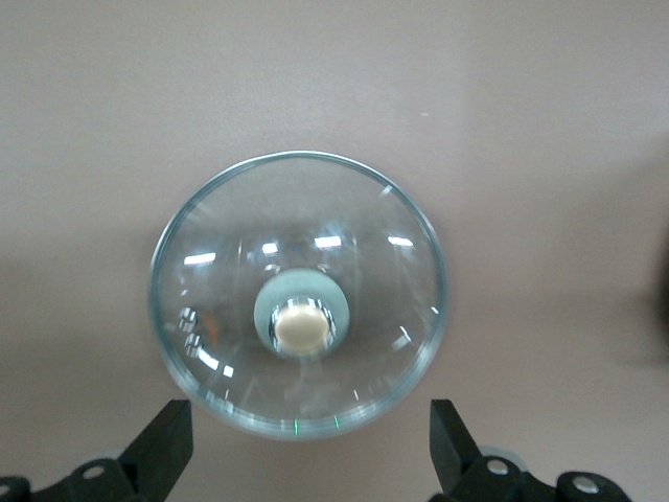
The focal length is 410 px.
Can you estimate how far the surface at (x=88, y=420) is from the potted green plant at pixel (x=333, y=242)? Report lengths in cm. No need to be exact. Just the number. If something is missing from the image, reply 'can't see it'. can't see it
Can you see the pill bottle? No.
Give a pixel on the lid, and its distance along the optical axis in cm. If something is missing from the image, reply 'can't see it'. (x=209, y=231), 32 cm
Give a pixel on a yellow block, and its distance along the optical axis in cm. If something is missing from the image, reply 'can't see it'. can't see it
